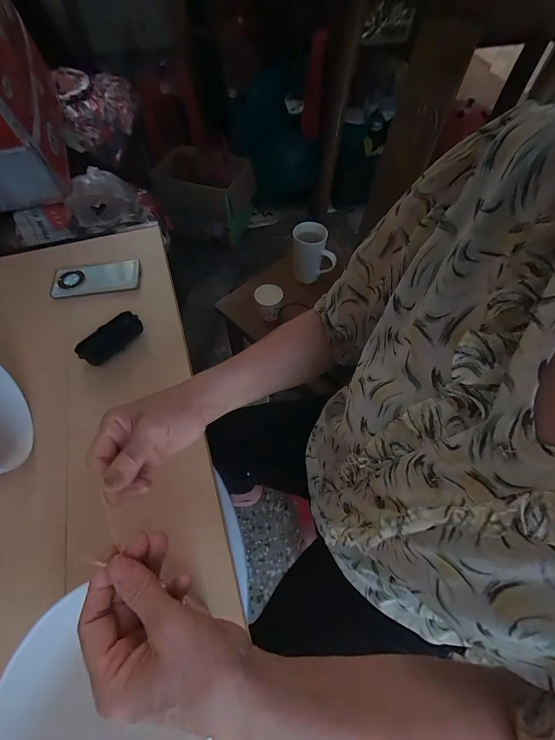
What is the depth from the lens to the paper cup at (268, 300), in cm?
82.4
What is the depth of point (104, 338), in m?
0.548
